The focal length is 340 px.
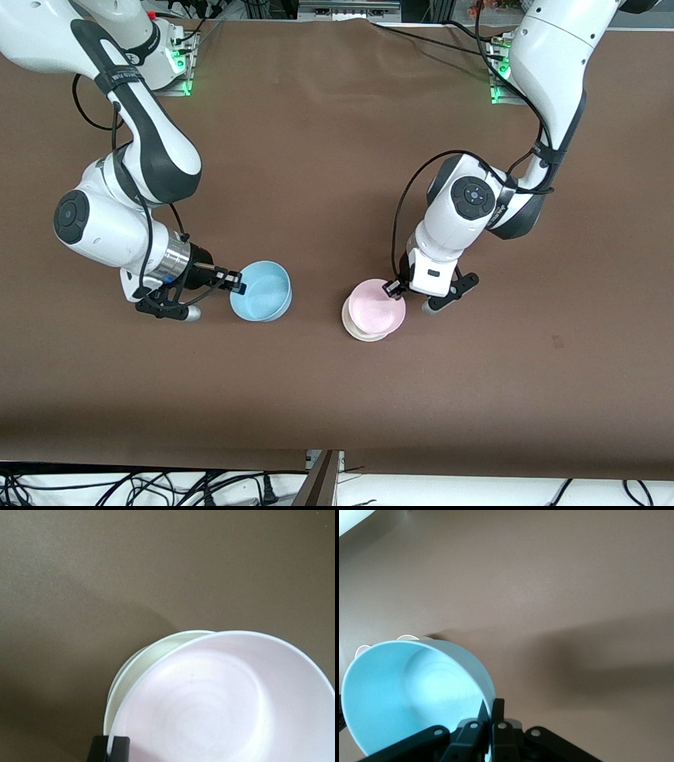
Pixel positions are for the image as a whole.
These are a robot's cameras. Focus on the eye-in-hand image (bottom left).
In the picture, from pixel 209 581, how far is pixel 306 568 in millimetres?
91

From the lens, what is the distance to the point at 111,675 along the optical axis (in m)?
0.241

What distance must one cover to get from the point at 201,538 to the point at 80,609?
10.5 centimetres

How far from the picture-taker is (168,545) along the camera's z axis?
0.810 ft

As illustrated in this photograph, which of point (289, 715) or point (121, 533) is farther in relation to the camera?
point (121, 533)

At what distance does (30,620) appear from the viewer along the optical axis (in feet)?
0.710

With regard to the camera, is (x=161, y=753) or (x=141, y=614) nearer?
(x=161, y=753)

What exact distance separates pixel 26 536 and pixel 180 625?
4.87 inches

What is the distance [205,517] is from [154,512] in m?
0.040

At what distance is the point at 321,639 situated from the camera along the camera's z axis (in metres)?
0.306

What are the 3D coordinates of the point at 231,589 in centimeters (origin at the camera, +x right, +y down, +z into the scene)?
(4.9, -3.6, 27.0)

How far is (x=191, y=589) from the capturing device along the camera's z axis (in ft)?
0.843

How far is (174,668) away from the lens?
0.202 metres

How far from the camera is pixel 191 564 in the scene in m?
0.255

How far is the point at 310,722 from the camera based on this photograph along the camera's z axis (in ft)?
0.624

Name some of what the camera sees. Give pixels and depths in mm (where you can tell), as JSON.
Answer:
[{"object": "white bowl", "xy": [137, 664]}, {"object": "pink bowl", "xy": [234, 720], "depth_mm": 214}]

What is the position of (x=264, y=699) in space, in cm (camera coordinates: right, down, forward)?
(5.8, 3.8, 21.1)
